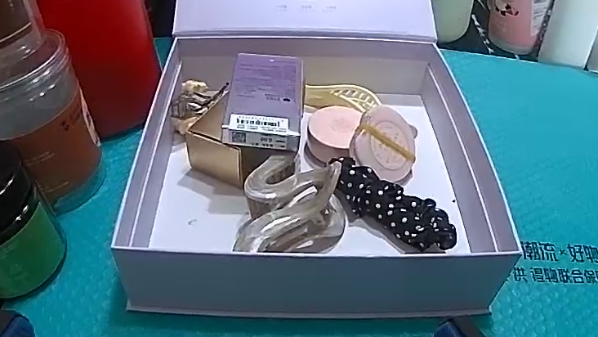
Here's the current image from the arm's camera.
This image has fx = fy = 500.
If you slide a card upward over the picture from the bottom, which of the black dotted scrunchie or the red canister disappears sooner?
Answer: the black dotted scrunchie
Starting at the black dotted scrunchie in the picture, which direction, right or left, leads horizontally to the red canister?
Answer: left
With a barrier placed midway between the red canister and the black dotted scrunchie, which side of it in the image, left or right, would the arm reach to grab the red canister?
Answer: left
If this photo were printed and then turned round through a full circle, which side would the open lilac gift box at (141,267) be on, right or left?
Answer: left
